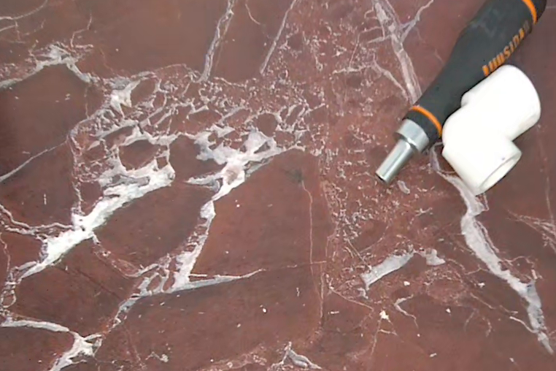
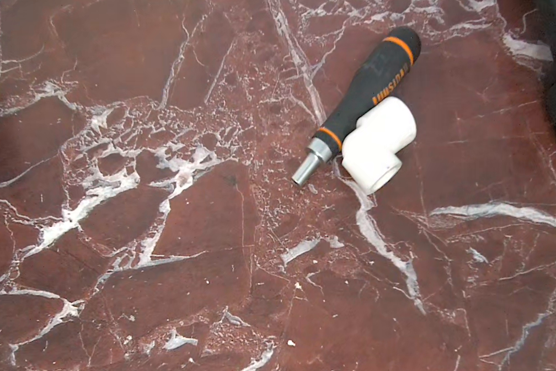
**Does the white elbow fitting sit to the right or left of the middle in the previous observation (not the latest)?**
right

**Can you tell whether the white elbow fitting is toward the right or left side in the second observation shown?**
right

